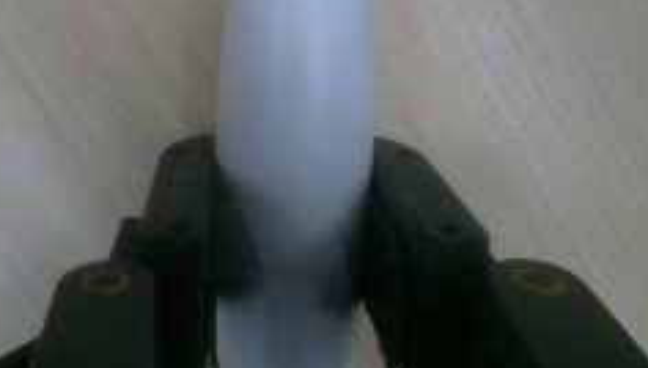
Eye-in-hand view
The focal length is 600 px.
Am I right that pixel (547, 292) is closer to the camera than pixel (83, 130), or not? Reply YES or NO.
YES
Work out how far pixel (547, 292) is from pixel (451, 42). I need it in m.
0.052 m
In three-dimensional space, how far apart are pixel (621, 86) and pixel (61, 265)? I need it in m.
0.111 m
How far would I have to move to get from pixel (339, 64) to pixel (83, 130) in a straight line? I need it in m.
0.051 m
